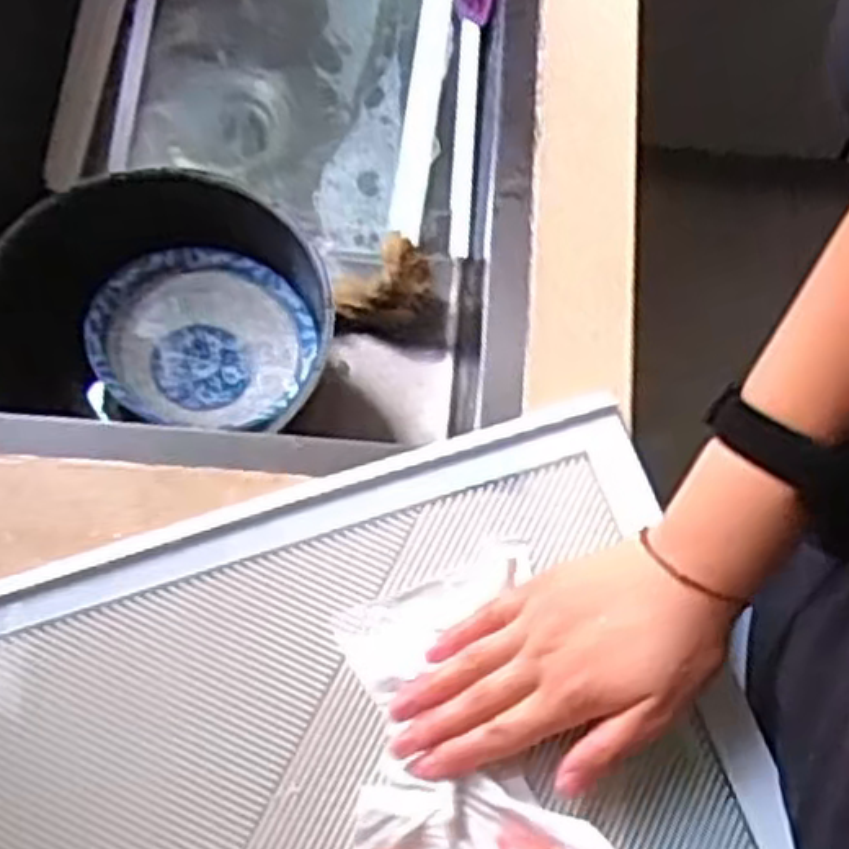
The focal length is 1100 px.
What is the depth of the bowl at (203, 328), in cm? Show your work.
Edges: (82, 338), (323, 338)
Physical span ≈ 16.8 cm
Span in pixels = 323 - 82 = 241 px
Distance from the camera = focal length * physical span / span in pixels = 1100 * 16.8 / 241 = 76.7 cm
